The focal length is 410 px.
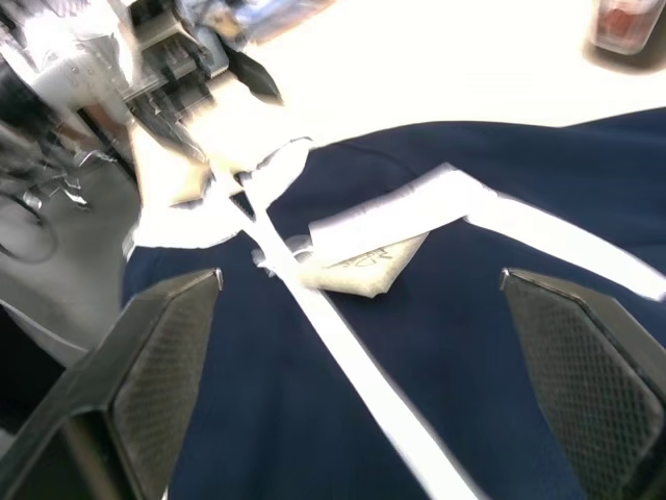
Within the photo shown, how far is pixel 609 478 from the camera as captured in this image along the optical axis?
64 millimetres

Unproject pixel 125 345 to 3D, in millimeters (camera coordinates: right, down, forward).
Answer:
(-31, 15, 63)

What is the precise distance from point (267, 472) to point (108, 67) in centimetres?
23.7

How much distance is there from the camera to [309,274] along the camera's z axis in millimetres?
250

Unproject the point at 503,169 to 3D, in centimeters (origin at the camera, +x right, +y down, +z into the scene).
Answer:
(11.8, -5.4, 27.4)

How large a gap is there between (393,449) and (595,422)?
125 millimetres

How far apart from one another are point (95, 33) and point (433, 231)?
0.738 ft

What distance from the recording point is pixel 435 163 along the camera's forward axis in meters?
0.29

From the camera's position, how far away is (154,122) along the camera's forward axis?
0.894 ft

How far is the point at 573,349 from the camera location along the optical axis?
7.3 cm

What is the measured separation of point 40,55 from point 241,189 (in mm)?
155

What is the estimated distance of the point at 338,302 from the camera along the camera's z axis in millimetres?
239

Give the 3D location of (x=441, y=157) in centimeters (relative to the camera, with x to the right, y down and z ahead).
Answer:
(8.1, -6.5, 28.9)

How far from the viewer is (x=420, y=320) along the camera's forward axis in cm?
21.4

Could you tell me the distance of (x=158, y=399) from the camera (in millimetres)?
67

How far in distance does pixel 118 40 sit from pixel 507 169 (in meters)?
0.25

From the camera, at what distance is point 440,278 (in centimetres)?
22.7

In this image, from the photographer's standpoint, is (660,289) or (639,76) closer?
(660,289)

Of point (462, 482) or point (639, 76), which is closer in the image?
point (462, 482)

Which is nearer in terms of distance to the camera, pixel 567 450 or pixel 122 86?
pixel 567 450

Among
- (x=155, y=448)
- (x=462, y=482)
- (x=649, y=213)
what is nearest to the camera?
(x=155, y=448)

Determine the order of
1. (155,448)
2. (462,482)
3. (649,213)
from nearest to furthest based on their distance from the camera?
(155,448) < (462,482) < (649,213)

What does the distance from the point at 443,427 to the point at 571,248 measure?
0.12 m
